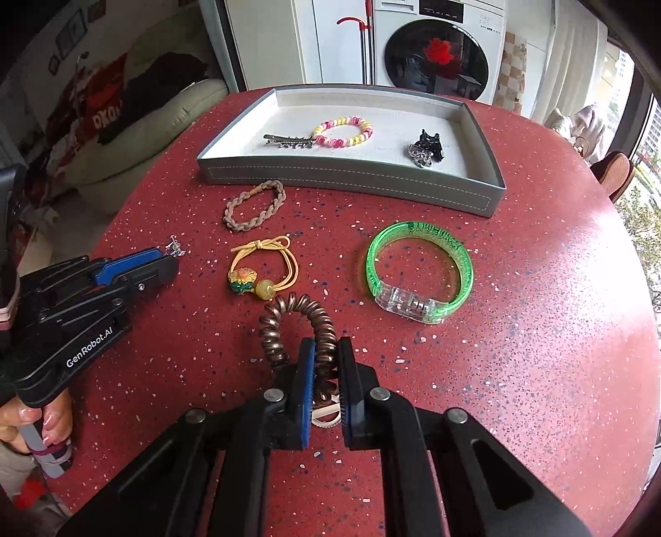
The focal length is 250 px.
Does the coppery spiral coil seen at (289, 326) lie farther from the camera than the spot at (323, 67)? no
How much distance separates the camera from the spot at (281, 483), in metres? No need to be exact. 0.11 m from the camera.
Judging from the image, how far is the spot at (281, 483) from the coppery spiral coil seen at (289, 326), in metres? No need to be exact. Straight line: 0.10 m.
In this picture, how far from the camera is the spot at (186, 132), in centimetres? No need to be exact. 35 cm.
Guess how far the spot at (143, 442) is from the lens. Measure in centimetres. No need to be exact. Maybe 12 cm.
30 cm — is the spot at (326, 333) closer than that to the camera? yes
